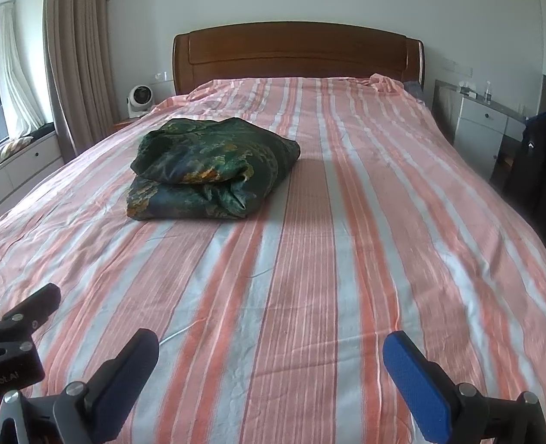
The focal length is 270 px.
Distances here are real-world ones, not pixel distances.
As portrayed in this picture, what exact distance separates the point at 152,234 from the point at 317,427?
337mm

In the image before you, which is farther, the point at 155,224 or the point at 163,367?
the point at 155,224

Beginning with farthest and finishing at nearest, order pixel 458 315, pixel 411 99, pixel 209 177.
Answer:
pixel 411 99 > pixel 209 177 > pixel 458 315

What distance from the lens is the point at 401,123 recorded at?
117.4cm

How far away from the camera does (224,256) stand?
0.32m

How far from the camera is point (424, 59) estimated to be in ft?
4.87

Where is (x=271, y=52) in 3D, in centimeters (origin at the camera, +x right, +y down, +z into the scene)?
(-0.5, -124.2, 163.3)

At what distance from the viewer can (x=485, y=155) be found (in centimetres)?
144.9

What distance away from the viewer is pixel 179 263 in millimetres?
315

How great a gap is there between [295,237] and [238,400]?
22.6 cm

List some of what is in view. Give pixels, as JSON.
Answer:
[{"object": "white dresser", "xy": [482, 126]}]

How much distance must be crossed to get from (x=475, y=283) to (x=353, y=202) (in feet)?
0.80

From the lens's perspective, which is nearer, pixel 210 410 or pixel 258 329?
pixel 210 410

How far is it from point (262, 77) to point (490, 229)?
1771 millimetres

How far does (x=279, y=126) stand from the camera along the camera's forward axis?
95.5 centimetres

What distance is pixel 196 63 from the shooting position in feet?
5.62

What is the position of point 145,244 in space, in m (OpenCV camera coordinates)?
(-0.184, 0.029, 0.348)

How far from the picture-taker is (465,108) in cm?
133.7
